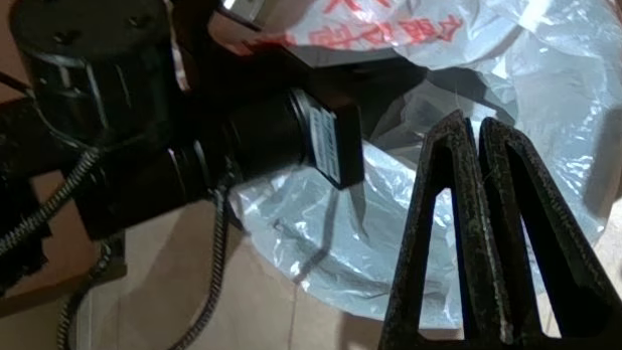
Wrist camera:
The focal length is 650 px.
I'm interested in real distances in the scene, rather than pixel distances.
Please give distance of the point at <224, 135> from the point at <255, 317>.
55.7 cm

Depth reading at the point at <113, 0>?
29.4 cm

What's the distance from my viewpoint to the point at <224, 135>?
33.0 cm

Tell me the distance from the camera to the point at <255, 132>.
33.2 cm

Estimate the distance from the camera to the point at <251, 133>.
33.2 cm

Which is the more faraway one, the point at <294, 122> or the point at <287, 346>?
the point at <287, 346>

